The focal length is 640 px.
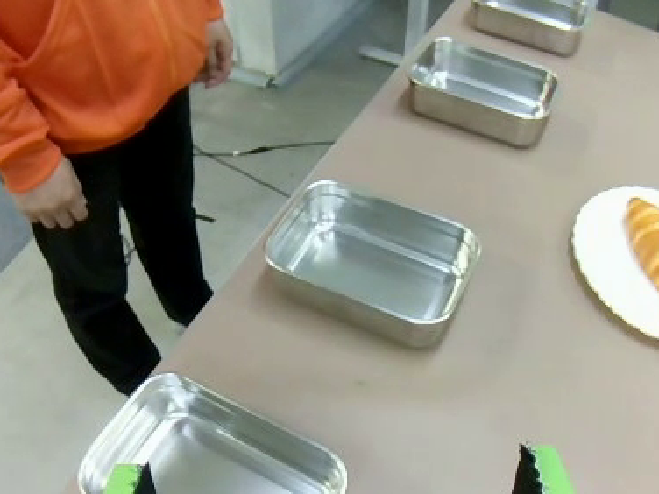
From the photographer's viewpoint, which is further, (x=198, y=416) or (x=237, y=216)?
(x=237, y=216)

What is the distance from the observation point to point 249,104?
7.580 feet

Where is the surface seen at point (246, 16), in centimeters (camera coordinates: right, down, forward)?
(-29.4, -85.0, 222.3)

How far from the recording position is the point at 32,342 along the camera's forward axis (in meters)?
1.619

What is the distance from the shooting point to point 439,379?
55.3cm

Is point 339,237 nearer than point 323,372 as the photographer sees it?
No

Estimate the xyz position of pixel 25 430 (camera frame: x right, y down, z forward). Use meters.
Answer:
(-0.774, 0.458, 1.444)

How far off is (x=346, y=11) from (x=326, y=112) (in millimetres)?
651

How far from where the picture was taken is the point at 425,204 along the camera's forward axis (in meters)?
0.701

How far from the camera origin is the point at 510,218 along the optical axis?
690 mm

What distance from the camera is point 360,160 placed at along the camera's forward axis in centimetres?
75.0

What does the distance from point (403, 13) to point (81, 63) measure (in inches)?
92.93

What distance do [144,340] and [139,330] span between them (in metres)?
0.040

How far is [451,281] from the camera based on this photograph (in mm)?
610

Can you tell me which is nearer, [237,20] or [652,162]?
[652,162]

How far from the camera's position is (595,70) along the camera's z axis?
904mm

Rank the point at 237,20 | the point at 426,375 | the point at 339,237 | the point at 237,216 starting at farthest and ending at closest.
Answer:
the point at 237,20 > the point at 237,216 > the point at 339,237 > the point at 426,375

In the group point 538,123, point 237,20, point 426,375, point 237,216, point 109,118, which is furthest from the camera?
point 237,20

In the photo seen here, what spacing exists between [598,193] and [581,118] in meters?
0.151

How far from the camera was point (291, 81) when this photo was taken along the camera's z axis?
2.402 metres

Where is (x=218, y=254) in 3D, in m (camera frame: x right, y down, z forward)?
(-0.323, 0.021, 1.833)

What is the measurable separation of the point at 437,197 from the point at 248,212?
4.219 ft

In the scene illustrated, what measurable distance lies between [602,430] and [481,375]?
0.404ft
